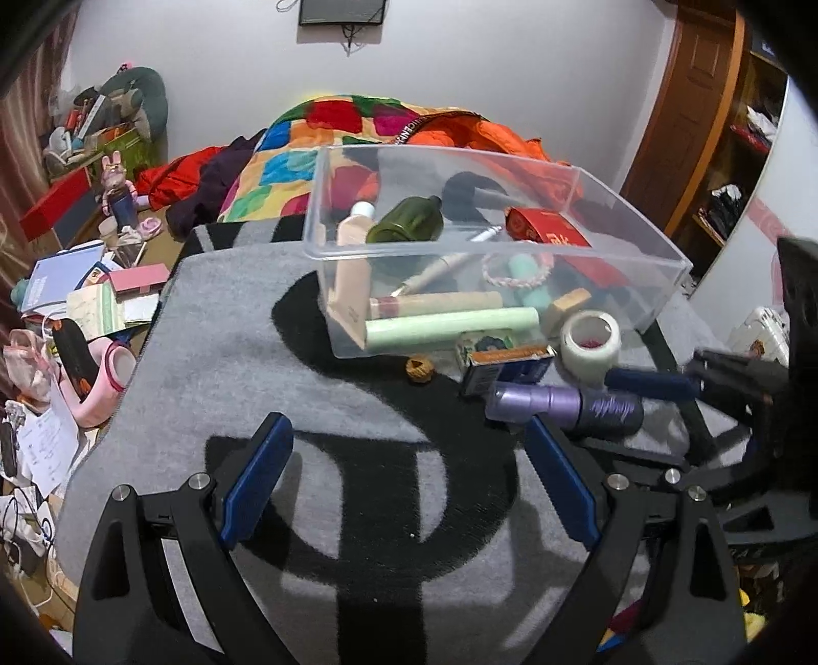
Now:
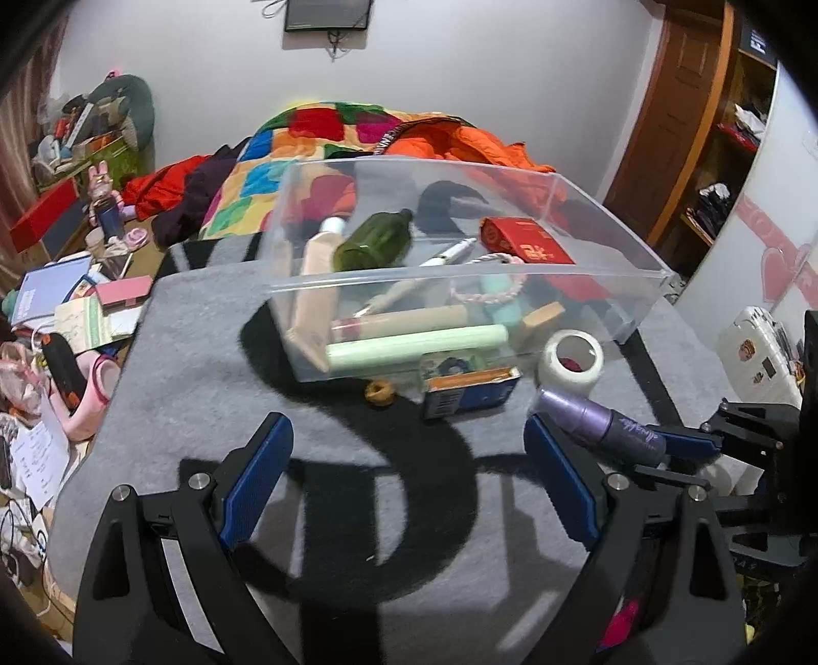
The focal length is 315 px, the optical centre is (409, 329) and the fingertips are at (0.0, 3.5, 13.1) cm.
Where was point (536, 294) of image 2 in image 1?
[563, 280]
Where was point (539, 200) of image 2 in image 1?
[559, 195]
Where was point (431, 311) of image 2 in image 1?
[466, 294]
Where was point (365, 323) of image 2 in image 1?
[402, 302]
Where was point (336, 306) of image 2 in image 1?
[372, 286]
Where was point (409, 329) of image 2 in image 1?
[445, 309]
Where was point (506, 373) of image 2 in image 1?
[542, 351]
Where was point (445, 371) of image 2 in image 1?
[482, 348]
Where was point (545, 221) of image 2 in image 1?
[567, 213]
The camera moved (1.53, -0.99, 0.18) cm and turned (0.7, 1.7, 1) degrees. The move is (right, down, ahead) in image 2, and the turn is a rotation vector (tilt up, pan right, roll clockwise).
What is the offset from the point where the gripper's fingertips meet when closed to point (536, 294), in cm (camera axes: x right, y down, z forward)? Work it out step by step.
Same point in image 1: (563, 280)
Lens distortion: too large to triangulate
Estimated depth ~ 15.2 cm
Right of the camera ~ 6.5 cm
Down from the camera ~ -1.8 cm
Offset = (right, down, depth) - fingertips = (6.5, -1.8, 15.2) - (0.0, 3.5, 13.1) = (6.5, -5.3, 2.1) cm
Between the fingers? no
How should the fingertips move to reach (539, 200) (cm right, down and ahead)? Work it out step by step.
Same point in image 1: (559, 195)
Lens distortion: too large to triangulate
Estimated depth ~ 28.4 cm
Right of the camera ~ 13.3 cm
Down from the camera ~ -13.3 cm
Offset = (right, down, depth) - fingertips = (13.3, -13.3, 28.4) - (0.0, 3.5, 13.1) = (13.3, -16.8, 15.3) cm
Between the fingers? no
